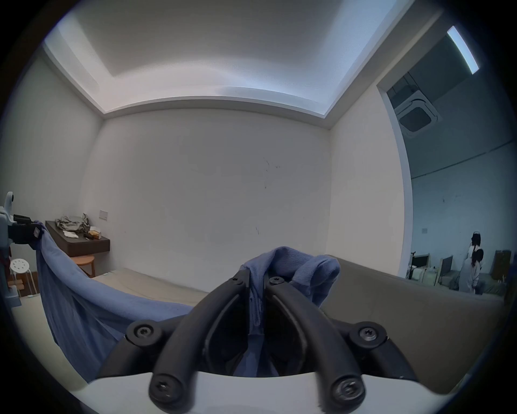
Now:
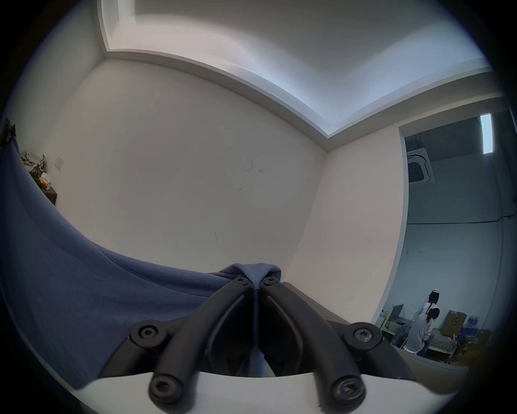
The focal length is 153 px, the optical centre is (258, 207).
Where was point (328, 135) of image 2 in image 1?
[323, 115]
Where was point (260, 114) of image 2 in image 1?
[260, 120]
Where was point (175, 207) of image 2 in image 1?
[219, 217]
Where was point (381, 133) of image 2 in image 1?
[365, 96]
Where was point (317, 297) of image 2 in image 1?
[354, 258]
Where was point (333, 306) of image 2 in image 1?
[367, 261]
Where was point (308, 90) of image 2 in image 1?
[291, 83]
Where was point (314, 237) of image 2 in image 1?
[340, 207]
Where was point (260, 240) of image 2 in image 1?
[295, 223]
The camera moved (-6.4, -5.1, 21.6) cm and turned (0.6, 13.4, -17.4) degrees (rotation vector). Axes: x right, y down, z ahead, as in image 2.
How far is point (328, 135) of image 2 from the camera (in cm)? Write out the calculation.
Same point in image 1: (323, 115)
Lens distortion: too large to triangulate
Depth by eye ≈ 130.7 cm
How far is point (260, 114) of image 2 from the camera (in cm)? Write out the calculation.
Same point in image 1: (260, 120)
Lens distortion: too large to triangulate
Depth by eye ≈ 124.2 cm
